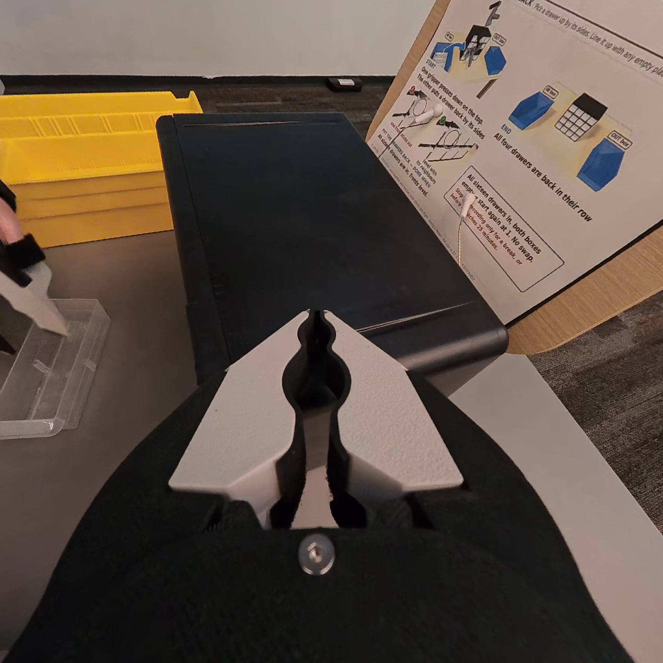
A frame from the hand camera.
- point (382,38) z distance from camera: 258.4 cm.
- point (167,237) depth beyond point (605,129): 24.9 cm.
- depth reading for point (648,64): 19.8 cm.
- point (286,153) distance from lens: 23.6 cm.
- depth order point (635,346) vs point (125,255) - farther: Point (635,346).
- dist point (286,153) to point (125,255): 32.6 cm.
